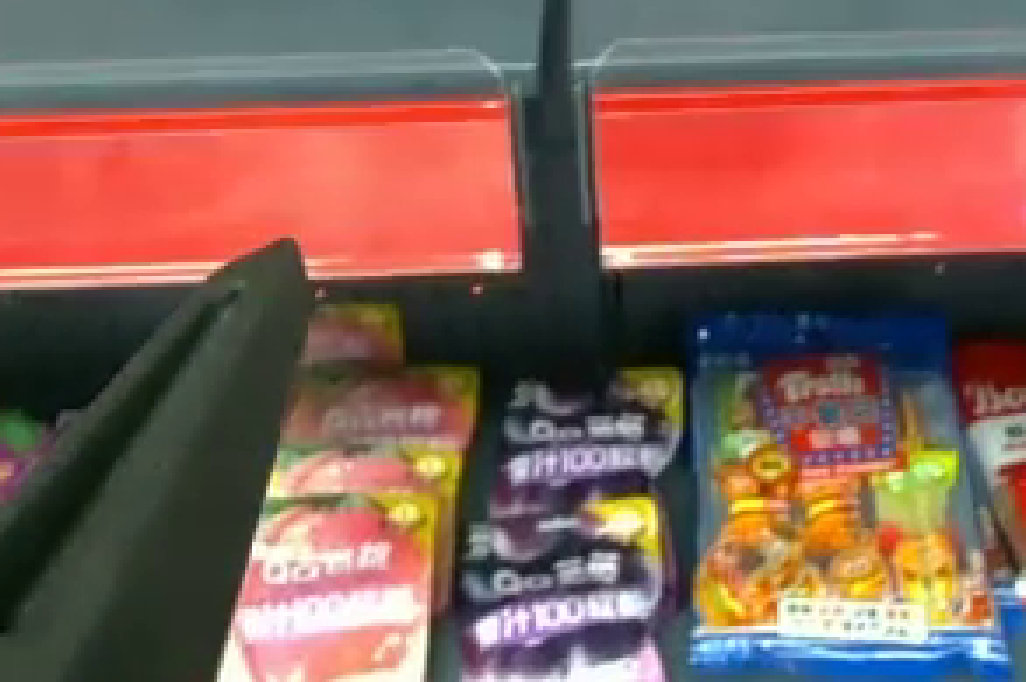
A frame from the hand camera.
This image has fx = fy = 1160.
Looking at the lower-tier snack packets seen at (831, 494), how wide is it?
15.5 cm.
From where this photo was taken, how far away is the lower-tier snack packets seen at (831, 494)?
63.2 cm.
